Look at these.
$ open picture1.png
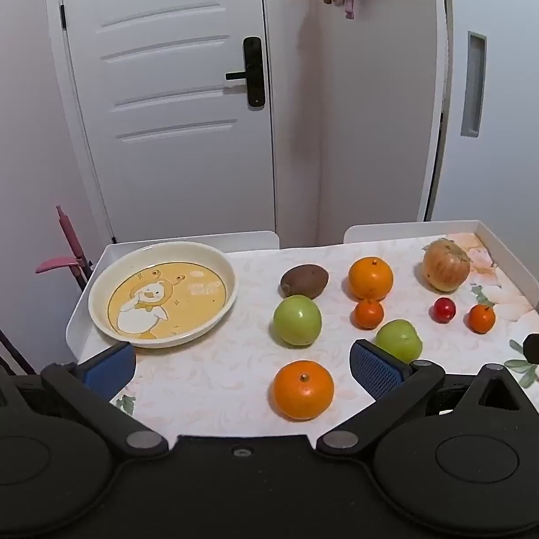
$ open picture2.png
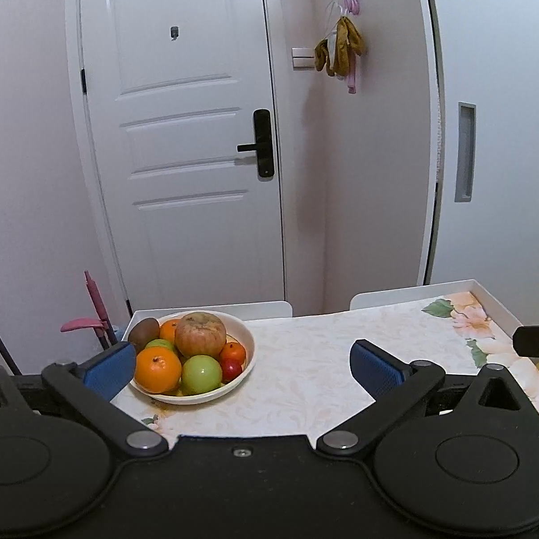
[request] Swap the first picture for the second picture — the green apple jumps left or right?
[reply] left
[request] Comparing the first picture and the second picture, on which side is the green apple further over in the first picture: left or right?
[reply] right
